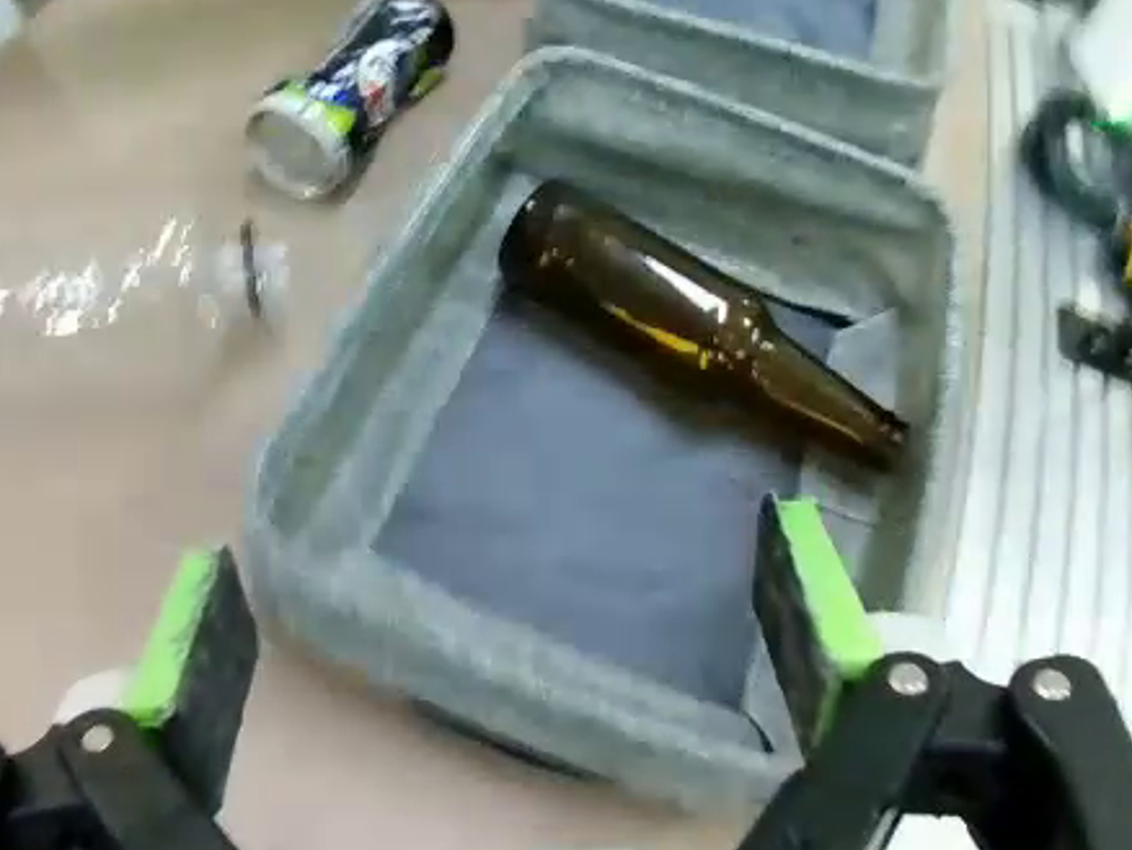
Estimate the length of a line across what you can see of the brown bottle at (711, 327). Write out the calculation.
True span ≈ 5.2 cm
Opposite edges: (678, 385), (738, 283)
Span in the image = √((738 - 678)² + (385 - 283)²) = 118 px
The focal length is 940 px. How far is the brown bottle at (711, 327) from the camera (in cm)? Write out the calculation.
Depth = focal length · true span / span in the image = 940 · 5.2 / 118 = 41.4 cm
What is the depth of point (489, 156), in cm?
42.1
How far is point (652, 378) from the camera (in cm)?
41.5
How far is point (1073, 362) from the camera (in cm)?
61.4
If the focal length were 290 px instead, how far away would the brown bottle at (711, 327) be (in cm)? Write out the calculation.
Depth = focal length · true span / span in the image = 290 · 5.2 / 118 = 12.8 cm
